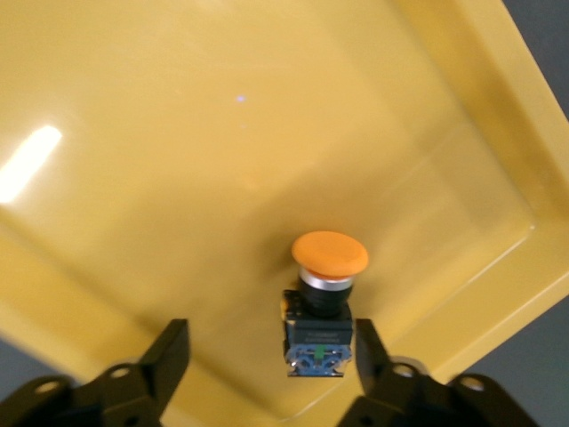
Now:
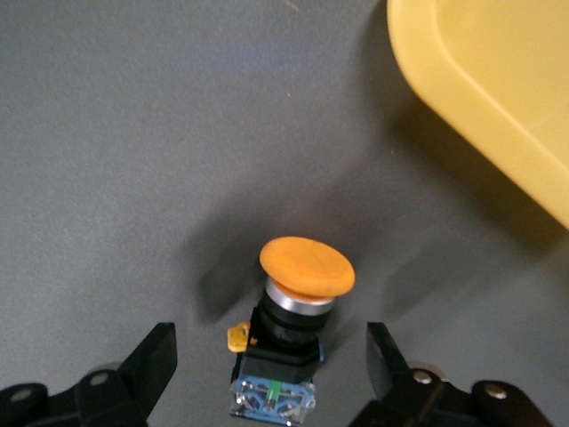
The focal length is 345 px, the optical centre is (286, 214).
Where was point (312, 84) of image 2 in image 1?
out of view
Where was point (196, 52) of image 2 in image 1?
out of view
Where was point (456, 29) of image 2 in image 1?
out of view
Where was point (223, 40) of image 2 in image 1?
out of view
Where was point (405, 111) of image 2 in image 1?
out of view
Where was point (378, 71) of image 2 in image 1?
out of view
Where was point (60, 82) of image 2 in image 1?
out of view
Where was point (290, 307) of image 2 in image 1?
moved
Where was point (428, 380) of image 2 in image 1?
on the gripper
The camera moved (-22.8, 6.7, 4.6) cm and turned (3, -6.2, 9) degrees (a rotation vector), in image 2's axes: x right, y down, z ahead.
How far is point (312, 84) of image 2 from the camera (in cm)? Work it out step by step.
Match in image 1: out of view, so can't triangulate
Depth by eye ≈ 13.6 cm
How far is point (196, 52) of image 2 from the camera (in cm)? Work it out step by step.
Match in image 1: out of view, so can't triangulate
Depth by eye ≈ 13.2 cm
